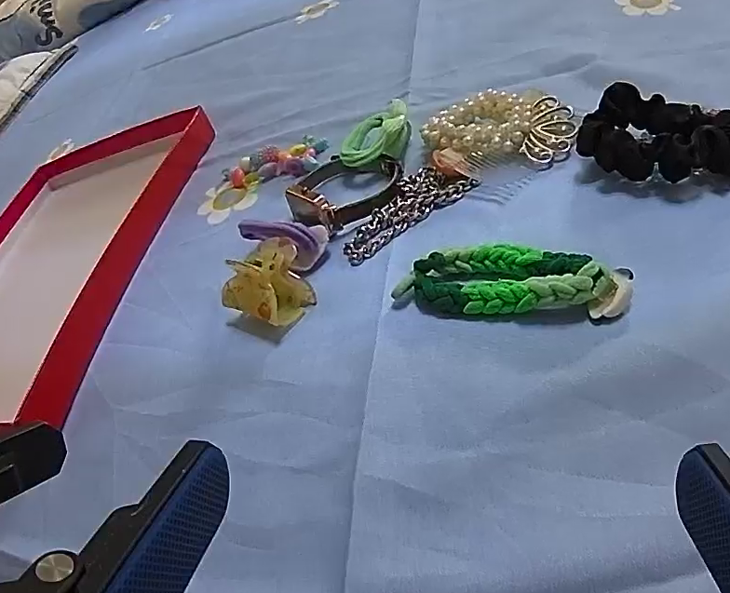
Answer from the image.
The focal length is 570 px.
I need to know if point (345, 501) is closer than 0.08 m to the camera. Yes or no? no
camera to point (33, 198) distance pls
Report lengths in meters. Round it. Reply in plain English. About 0.48 m from the camera.
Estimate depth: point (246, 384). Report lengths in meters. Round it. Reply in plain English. It's about 0.24 m away.
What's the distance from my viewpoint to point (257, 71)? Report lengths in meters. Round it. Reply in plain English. That's 0.49 m.
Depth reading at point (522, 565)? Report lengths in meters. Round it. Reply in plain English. 0.15 m from the camera.
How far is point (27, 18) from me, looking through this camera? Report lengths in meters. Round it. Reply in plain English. Around 0.90 m.
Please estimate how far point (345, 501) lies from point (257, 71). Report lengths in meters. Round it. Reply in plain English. Somewhere around 0.42 m.
